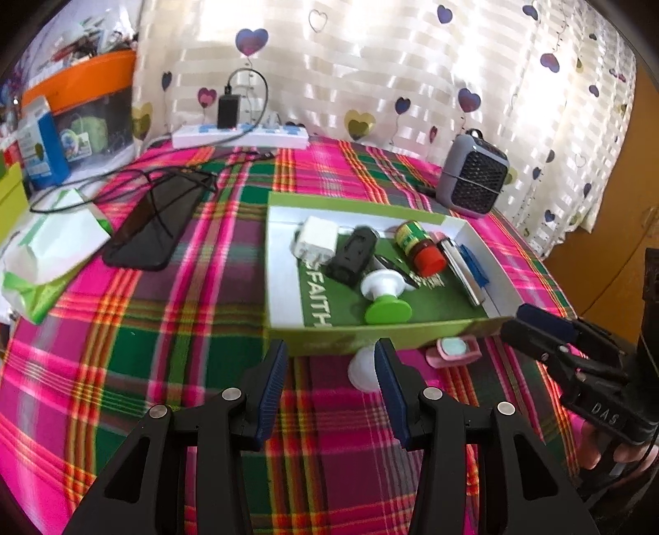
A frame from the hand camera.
(1) To shift a zoomed-in viewing window from the lighter over to the white plug, would the window move left or right?
Solution: left
(2) Asked which side of the white plug the lighter is on, which answer would be a lie, right or left?
Solution: left
(3) With x growing to the right, is centre_x minus the pink case at (453, 349)'s x less than zero?
Solution: yes
(4) Would someone who claims the pink case at (453, 349) lies left of the image centre be mistaken?
Solution: yes
